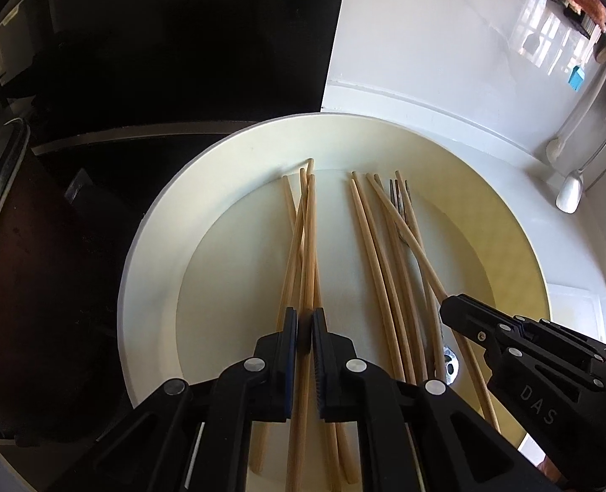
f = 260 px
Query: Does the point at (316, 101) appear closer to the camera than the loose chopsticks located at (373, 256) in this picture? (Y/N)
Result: N.
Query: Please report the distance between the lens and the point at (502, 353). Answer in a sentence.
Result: From the viewpoint of this photo, the point at (502, 353) is 7.9 cm away.
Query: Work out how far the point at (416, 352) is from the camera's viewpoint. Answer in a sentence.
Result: The distance between the lens and the point at (416, 352) is 15.3 cm.
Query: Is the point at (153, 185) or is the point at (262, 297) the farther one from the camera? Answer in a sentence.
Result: In terms of distance to the camera, between the point at (153, 185) and the point at (262, 297) the larger belongs to the point at (153, 185).
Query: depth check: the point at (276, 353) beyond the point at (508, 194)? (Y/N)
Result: N.
